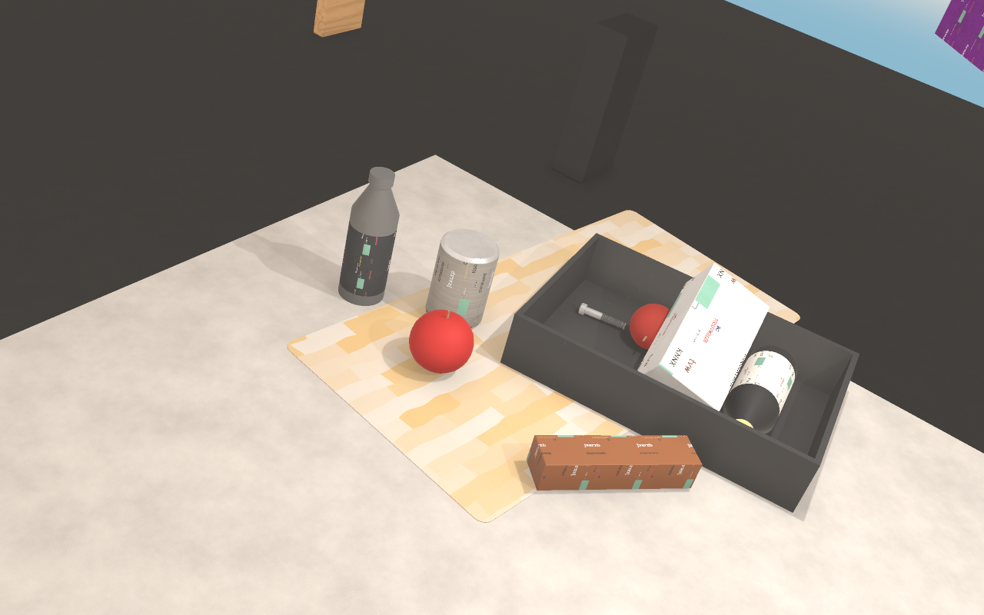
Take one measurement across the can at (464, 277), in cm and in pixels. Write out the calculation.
Physical span: about 7.1 cm
Edge pixels: (434, 269), (490, 284)
Apparent span = sqrt((490 - 434)^2 + (284 - 269)^2) = 58 px
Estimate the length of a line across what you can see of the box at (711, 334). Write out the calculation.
Physical span: about 10.4 cm
Edge pixels: (669, 313), (747, 352)
Apparent span = sqrt((747 - 669)^2 + (352 - 313)^2) = 87 px
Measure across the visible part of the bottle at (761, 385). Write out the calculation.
Physical span: about 6.1 cm
Edge pixels: (739, 374), (786, 397)
Apparent span = sqrt((786 - 739)^2 + (397 - 374)^2) = 52 px
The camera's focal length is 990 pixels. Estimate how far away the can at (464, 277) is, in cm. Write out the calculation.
Distance = focal length * physical span / apparent span = 990 * 7.1 / 58 = 121.2 cm
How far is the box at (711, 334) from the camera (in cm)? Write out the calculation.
Distance = focal length * physical span / apparent span = 990 * 10.4 / 87 = 118.3 cm
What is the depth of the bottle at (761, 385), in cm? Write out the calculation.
Distance = focal length * physical span / apparent span = 990 * 6.1 / 52 = 116.1 cm
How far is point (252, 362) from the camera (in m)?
1.110
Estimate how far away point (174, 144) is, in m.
2.909
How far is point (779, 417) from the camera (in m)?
1.242
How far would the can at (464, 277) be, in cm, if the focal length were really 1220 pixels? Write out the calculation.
Distance = focal length * physical span / apparent span = 1220 * 7.1 / 58 = 149.3 cm
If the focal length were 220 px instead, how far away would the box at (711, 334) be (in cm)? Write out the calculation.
Distance = focal length * physical span / apparent span = 220 * 10.4 / 87 = 26.3 cm
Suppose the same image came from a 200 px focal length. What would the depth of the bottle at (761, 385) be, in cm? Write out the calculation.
Distance = focal length * physical span / apparent span = 200 * 6.1 / 52 = 23.5 cm
